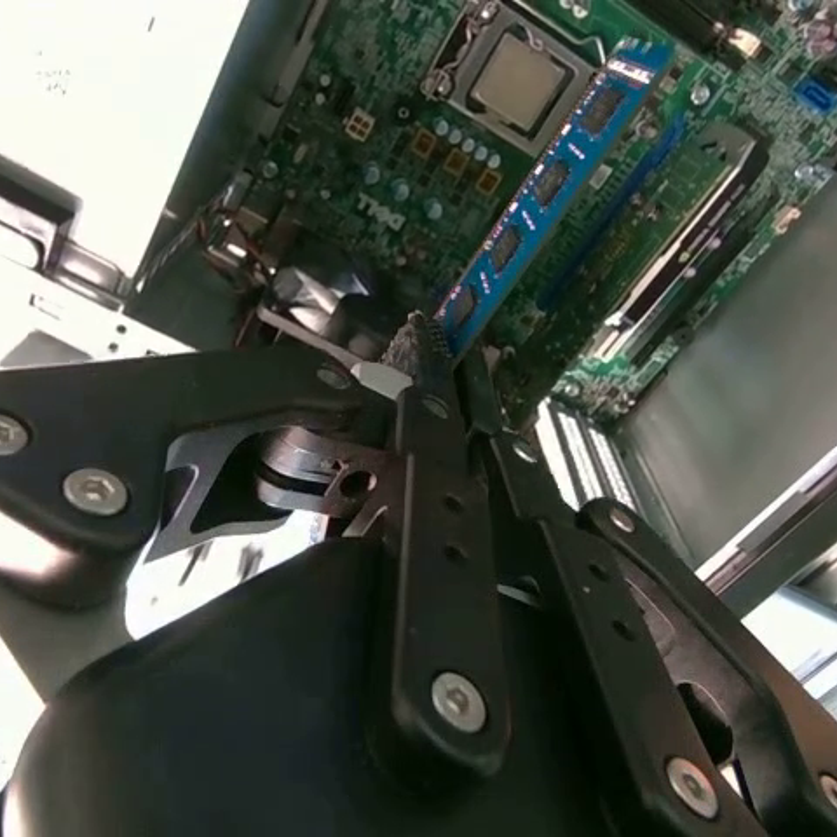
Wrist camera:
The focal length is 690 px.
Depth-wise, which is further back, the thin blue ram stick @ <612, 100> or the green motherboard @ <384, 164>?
The green motherboard sits farther back.

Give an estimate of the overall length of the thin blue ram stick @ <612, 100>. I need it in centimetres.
Roughly 7.5 centimetres at its longest.

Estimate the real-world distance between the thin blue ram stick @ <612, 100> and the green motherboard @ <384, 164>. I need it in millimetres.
Close to 204 millimetres.

